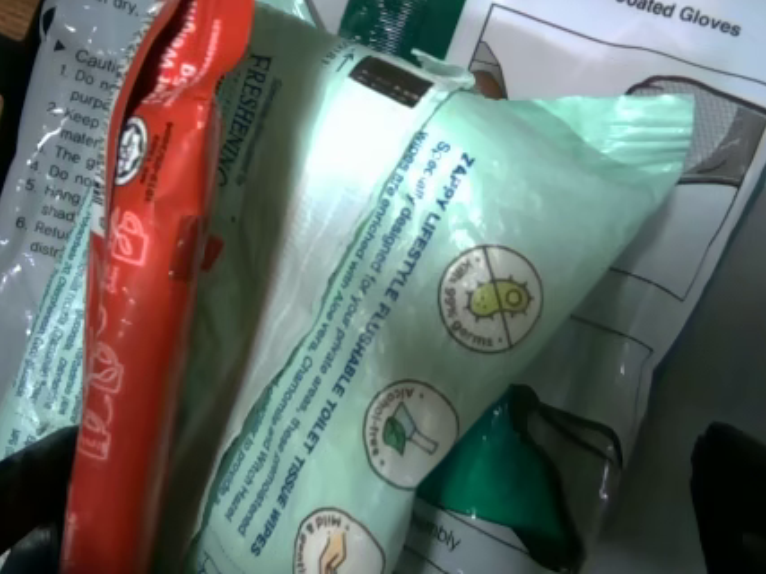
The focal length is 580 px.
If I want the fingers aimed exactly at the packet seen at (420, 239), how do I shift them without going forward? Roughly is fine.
0 cm to the right, then 4 cm up
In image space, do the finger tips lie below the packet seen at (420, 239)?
yes
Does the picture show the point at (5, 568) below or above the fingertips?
below
